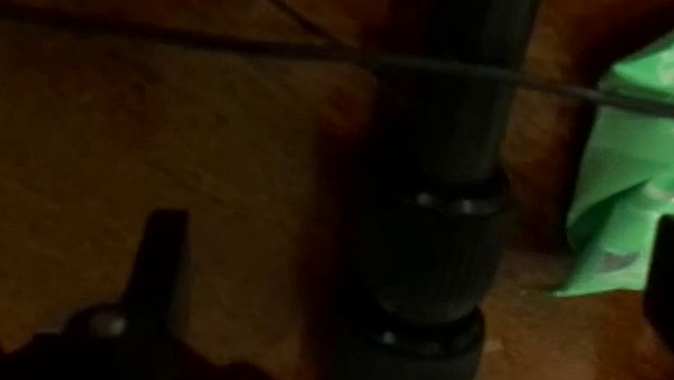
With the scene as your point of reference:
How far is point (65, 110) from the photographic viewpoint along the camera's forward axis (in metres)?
0.169

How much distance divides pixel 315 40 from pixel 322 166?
3.1 centimetres

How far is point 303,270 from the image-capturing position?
20.8cm

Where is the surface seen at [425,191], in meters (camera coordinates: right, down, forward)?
(0.018, 0.000, 0.184)

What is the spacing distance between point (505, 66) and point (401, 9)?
24 mm

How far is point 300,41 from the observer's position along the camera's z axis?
0.176 m

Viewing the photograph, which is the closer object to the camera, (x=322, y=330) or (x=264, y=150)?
(x=264, y=150)

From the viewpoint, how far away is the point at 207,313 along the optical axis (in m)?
0.207

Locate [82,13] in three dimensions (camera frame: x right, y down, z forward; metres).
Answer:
(-0.049, -0.034, 0.159)

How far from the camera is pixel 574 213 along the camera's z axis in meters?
0.214

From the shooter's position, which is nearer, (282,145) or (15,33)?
(15,33)

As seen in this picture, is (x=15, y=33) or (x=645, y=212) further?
(x=645, y=212)

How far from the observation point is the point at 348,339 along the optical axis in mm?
204

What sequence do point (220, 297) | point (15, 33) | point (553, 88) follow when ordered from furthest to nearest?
point (220, 297) > point (553, 88) > point (15, 33)

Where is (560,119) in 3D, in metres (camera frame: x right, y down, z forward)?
(0.052, -0.017, 0.207)

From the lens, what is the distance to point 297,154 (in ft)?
0.625

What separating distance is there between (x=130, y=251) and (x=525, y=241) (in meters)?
0.100

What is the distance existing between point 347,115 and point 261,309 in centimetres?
5.5

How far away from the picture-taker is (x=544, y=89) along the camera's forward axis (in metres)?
0.185

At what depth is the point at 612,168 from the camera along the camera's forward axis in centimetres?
20.3

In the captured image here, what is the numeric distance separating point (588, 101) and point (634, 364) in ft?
0.345

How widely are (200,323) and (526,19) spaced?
0.339 ft

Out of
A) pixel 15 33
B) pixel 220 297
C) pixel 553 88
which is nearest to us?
pixel 15 33
